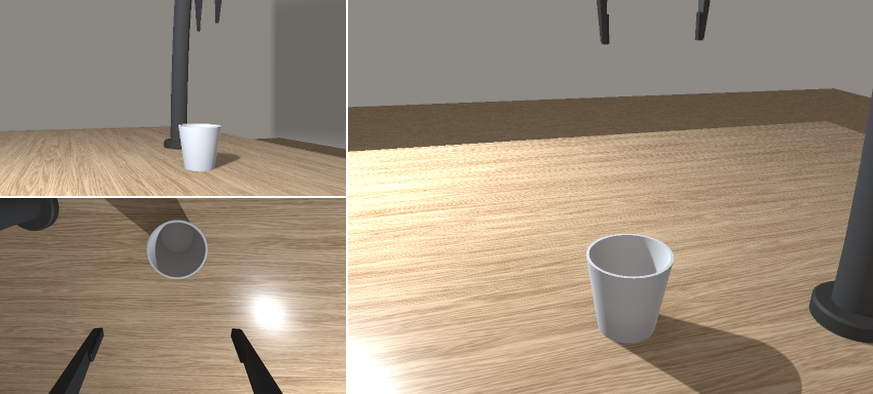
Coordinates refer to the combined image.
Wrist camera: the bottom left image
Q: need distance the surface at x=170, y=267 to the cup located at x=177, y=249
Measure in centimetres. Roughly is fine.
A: 6 centimetres
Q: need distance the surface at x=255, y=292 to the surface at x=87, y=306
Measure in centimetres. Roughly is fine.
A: 35 centimetres
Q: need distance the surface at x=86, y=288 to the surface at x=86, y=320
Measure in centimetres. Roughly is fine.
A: 8 centimetres
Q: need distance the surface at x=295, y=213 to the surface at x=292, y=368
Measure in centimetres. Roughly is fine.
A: 37 centimetres
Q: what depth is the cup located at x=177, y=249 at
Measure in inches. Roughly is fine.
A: 16 inches
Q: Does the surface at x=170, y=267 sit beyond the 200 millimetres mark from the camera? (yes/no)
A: yes
